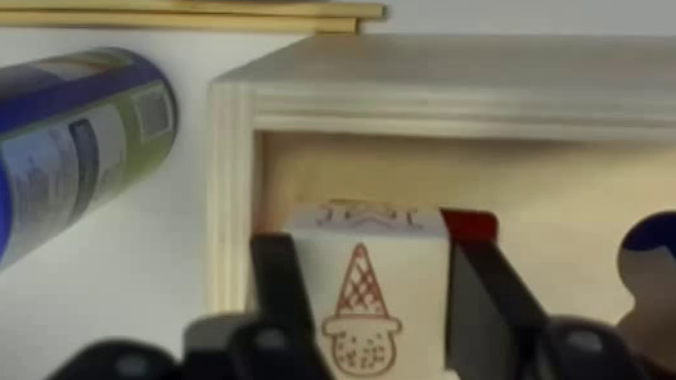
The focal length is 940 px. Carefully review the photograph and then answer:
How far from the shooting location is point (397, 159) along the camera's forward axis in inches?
7.65

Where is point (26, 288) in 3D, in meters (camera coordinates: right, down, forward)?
(-0.122, 0.039, 0.358)

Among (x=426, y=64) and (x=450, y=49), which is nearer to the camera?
(x=426, y=64)

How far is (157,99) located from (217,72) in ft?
0.08

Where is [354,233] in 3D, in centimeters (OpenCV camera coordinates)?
(0.3, 0.8, 17.2)

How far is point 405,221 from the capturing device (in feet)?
0.59

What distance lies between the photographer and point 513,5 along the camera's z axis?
0.31 meters

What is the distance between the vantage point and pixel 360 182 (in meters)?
0.20

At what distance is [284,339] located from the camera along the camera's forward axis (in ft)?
0.42

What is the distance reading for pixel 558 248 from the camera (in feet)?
0.65

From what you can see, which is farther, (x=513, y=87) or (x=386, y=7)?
(x=386, y=7)

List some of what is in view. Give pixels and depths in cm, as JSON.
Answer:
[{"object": "wooden box", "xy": [590, 123], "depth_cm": 18.0}, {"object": "pale printed block", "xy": [375, 312], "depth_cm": 17.3}]

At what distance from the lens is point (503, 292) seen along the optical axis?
0.15m

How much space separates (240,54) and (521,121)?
165mm

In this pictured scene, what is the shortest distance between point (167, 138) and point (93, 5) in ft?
0.18

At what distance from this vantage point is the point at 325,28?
31.8 centimetres

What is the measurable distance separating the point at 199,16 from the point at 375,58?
0.11 metres

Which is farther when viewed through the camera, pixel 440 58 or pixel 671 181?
pixel 440 58
